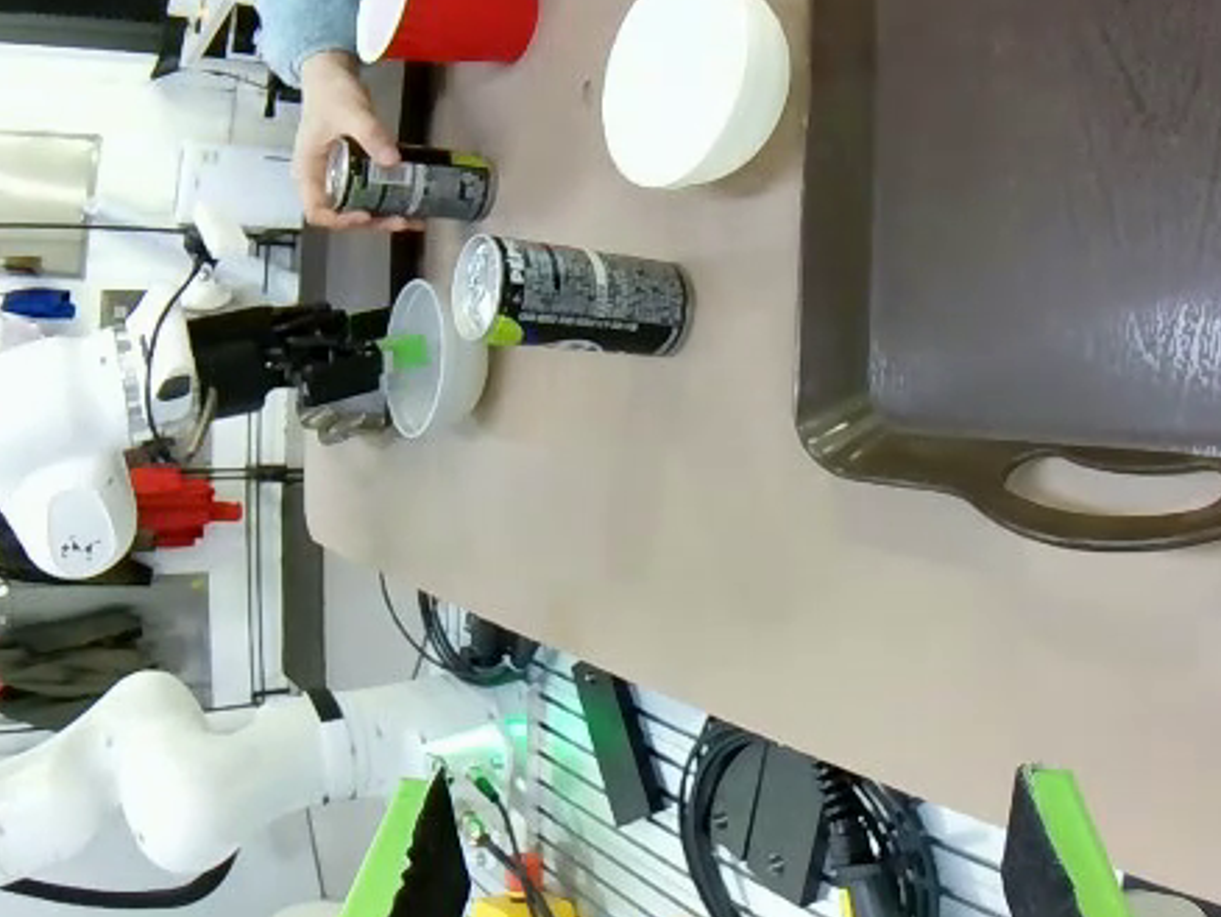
Query: Of the two, the tray and the bowl at (695, 87), which is closest to the camera? Answer in JSON.
Result: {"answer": "tray"}
Query: What's the span of the black-grey can at (522, 294) along its longest direction in inches? Answer in JSON.
Result: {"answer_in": 4.8}
Query: Can I get the width of the black-grey can at (522, 294) in inches? Answer in JSON.
Result: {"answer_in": 1.9}
Query: Next, the distance between the bowl at (695, 87) and the tray at (1166, 154). (Unit: inches) Answer in JSON.
Result: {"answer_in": 8.5}
Query: How far off is the black-grey can at (522, 294) from whoever took this picture in inches? Answer in JSON.
Result: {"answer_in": 17.8}
